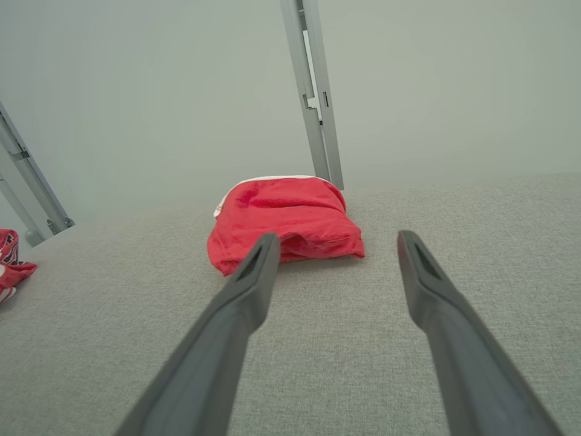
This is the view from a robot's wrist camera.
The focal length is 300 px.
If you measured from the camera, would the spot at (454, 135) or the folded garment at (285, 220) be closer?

The folded garment at (285, 220)

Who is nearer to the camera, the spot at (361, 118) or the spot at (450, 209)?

The spot at (450, 209)

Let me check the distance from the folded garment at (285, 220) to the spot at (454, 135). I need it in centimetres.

56.1 centimetres

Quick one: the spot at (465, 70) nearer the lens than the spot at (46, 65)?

Yep

